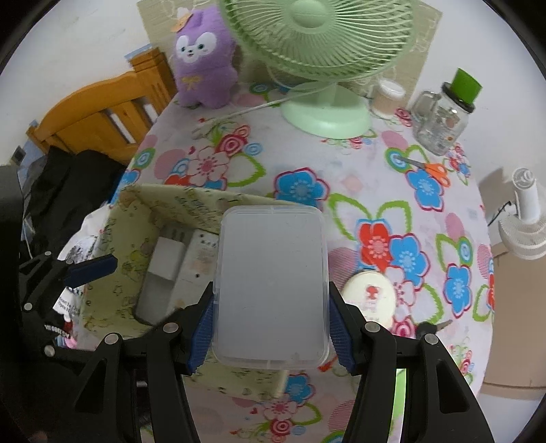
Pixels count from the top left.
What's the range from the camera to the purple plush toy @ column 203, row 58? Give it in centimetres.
26.1
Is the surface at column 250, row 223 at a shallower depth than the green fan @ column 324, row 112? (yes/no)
Yes.
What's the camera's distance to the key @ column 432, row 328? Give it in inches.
7.8
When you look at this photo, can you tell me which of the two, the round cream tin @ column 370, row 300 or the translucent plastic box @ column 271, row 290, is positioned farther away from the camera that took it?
round cream tin
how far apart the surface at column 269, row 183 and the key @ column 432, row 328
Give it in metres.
0.306
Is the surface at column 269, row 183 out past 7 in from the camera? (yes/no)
Yes.
